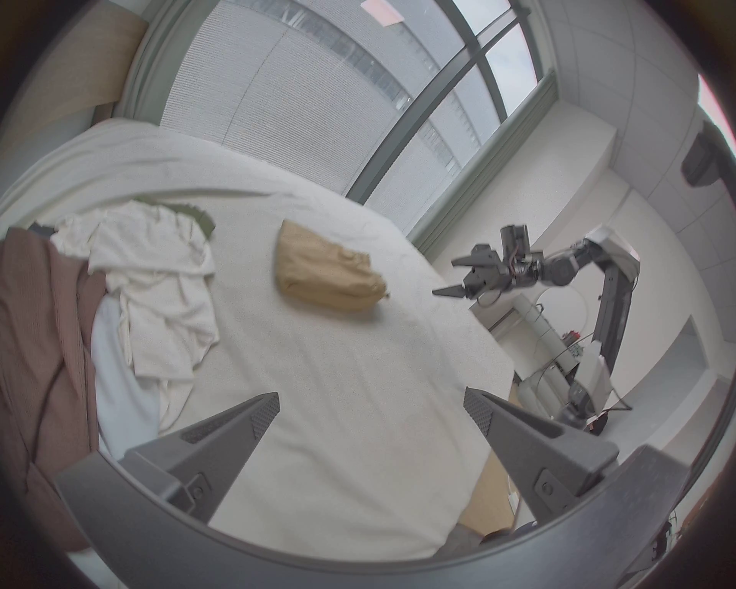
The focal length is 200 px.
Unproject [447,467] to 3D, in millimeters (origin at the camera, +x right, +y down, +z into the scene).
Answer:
(134, 293, 256)

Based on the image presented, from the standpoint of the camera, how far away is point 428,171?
1.491 meters

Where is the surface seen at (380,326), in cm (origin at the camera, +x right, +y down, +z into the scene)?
(2.7, 7.2, 44.0)

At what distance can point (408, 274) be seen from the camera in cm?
83.1

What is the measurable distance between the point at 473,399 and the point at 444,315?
71.6 centimetres

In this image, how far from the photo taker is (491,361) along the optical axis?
0.729 m

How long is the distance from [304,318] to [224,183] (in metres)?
0.473

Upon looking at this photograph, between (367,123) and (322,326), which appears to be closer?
(322,326)

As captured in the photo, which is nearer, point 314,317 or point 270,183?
point 314,317

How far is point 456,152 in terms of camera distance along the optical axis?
4.706 feet

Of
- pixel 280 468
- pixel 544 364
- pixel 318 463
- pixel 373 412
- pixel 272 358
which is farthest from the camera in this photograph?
pixel 544 364

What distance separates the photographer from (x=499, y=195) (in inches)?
65.56

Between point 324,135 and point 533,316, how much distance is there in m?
2.501

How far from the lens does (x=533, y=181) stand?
4.701 ft

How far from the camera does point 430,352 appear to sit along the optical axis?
48.6 cm

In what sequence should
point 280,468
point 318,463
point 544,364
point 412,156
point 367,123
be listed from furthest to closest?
1. point 544,364
2. point 412,156
3. point 367,123
4. point 318,463
5. point 280,468

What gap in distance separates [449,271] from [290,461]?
6.986 feet

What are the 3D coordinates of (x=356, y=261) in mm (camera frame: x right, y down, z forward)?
(-30, -84, 488)

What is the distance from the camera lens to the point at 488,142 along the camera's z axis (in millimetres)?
1368

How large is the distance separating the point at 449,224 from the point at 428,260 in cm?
45.5

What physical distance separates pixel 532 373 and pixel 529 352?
26.7 cm

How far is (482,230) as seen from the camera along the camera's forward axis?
70.75 inches

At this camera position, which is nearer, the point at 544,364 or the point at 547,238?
the point at 547,238
